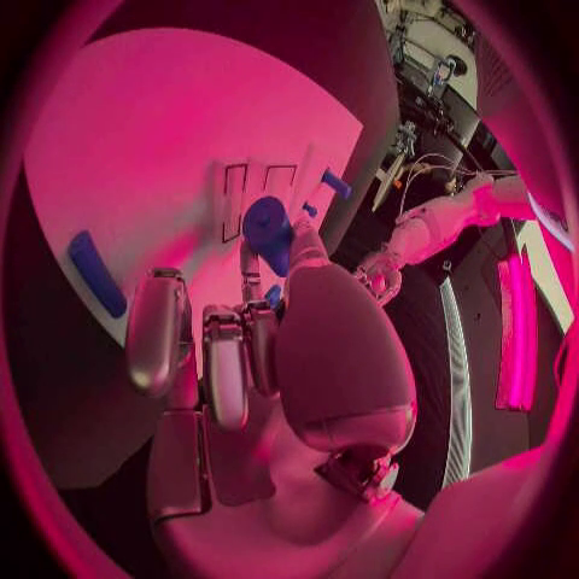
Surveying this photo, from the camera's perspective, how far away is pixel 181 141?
6.9cm

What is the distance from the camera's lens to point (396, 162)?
3.630 ft

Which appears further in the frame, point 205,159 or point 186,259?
point 186,259

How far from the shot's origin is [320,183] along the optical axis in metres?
0.228

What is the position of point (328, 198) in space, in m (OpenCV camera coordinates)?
(0.086, -0.144, 0.301)

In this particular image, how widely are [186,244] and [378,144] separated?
0.519 metres

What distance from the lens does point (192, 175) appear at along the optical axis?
0.088m

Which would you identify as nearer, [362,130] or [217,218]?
[217,218]

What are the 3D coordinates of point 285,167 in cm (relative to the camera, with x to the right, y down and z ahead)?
(0.0, -8.4, 12.7)

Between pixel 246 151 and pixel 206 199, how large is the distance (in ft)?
0.144

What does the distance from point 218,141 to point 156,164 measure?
43mm

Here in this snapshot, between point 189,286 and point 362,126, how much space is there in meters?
0.343

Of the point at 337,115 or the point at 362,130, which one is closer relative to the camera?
the point at 337,115

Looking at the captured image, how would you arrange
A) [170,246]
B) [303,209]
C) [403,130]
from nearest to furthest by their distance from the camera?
1. [170,246]
2. [303,209]
3. [403,130]

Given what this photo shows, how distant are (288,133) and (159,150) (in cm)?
11.3

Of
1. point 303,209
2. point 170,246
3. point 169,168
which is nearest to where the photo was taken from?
point 169,168

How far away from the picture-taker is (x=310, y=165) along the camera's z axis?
0.606 ft

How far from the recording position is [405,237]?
35.7 centimetres

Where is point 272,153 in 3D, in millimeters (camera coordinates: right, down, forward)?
(-13, -99, 130)

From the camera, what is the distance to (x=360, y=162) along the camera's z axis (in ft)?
1.081

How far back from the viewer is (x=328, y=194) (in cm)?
29.1

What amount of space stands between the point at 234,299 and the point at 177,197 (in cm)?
15.8

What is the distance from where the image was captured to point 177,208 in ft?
0.304
